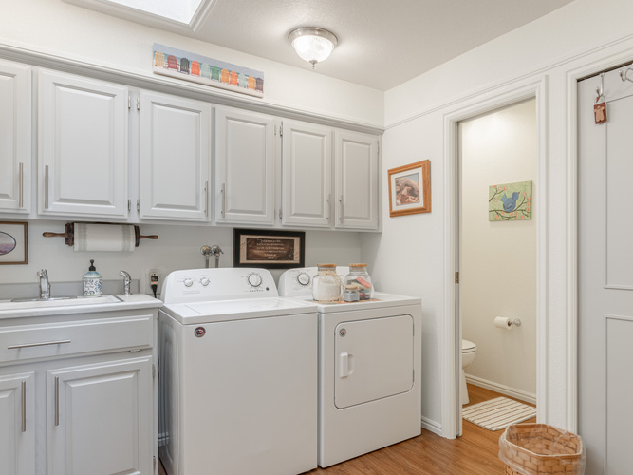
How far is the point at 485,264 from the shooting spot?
3767mm

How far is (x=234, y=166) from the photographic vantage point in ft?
9.03

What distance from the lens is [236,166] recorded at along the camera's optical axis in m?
2.76

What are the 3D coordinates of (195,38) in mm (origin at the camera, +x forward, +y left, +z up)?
(2717, 684, 1154)

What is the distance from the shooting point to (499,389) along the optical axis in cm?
357

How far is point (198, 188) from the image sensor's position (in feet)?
8.67

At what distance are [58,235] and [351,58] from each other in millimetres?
1994

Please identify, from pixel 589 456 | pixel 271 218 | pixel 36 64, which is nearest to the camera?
pixel 589 456

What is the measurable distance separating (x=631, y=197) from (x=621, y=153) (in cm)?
21

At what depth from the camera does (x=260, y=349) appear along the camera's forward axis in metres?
2.26

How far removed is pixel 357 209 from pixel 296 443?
1.63 m

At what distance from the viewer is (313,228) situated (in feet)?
10.00

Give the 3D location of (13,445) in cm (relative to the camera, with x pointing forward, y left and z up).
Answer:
(193, 124, -86)

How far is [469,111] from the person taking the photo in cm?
264

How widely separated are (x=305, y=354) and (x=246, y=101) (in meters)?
1.58

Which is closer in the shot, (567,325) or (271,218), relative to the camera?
(567,325)

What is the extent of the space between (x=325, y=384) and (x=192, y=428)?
726mm

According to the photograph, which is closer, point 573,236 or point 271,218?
point 573,236

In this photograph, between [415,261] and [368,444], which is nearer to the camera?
[368,444]

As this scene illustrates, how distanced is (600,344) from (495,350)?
71.0 inches

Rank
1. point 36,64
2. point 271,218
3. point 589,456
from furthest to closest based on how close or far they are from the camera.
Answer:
point 271,218 > point 36,64 > point 589,456

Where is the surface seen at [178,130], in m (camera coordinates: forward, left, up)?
(2.60, 0.76, 0.59)

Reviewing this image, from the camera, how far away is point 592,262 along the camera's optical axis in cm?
196
